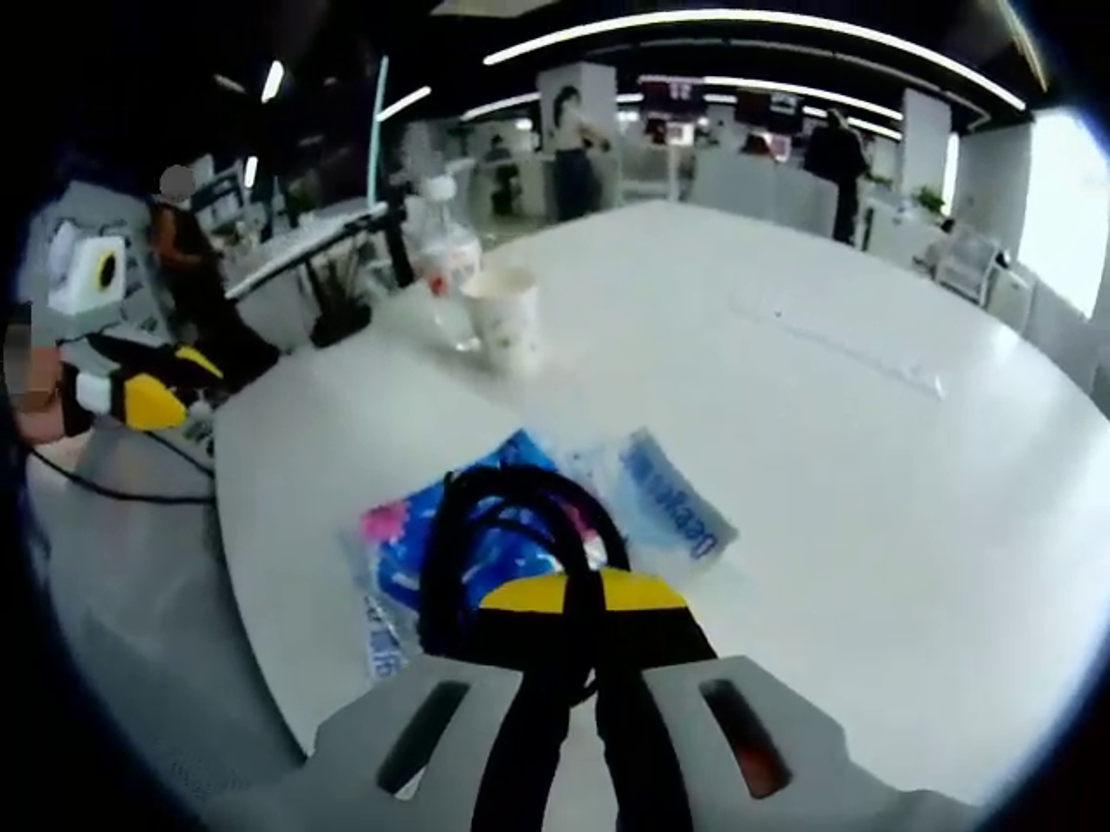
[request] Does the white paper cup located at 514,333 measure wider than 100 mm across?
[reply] no
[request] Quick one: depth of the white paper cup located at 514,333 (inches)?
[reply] 11.8 in
